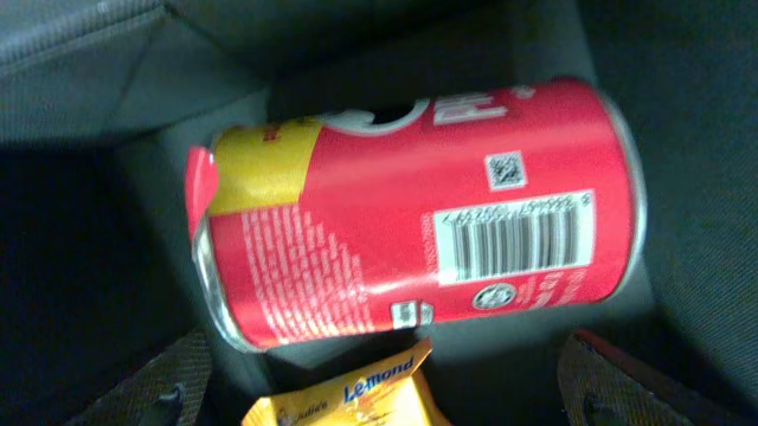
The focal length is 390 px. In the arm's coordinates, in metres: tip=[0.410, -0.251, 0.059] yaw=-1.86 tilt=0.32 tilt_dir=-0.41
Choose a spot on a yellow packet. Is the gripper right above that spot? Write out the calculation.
Yellow packet: pixel (377, 395)
Spot straight below the gripper: (377, 341)
Gap right in the picture: about 0.002 m
Gap up in the picture: about -0.040 m
Picture right, in the arm's axes = (cos(yaw), sin(yaw)) = (cos(-1.86), sin(-1.86)) = (-0.285, -0.958)
Picture up, in the arm's axes = (-sin(yaw), cos(yaw)) = (0.958, -0.285)
Move = gap right * picture right + gap up * picture up = 0.002 * (-0.285, -0.958) + (-0.040) * (0.958, -0.285) = (-0.039, 0.009) m
Goal = tip + move = (0.410, -0.251) + (-0.039, 0.009) = (0.371, -0.242) m
Distance to move = sqrt((-0.039)^2 + 0.009^2) = 0.040 m
Lined up (within 0.02 m)? 0.040 >= 0.02, so no
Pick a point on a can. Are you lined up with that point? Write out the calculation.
Can: pixel (448, 212)
Spot straight below the gripper: (377, 341)
Gap right in the picture: about 0.015 m
Gap up in the picture: about 0.036 m
Picture right, in the arm's axes = (cos(yaw), sin(yaw)) = (cos(-1.86), sin(-1.86)) = (-0.285, -0.958)
Picture up, in the arm's axes = (-sin(yaw), cos(yaw)) = (0.958, -0.285)
Move = gap right * picture right + gap up * picture up = 0.015 * (-0.285, -0.958) + 0.036 * (0.958, -0.285) = (0.030, -0.025) m
Goal = tip + move = (0.410, -0.251) + (0.030, -0.025) = (0.440, -0.276) m
Distance to move = sqrt(0.030^2 + (-0.025)^2) = 0.039 m
Lined up (within 0.02 m)? 0.039 >= 0.02, so no
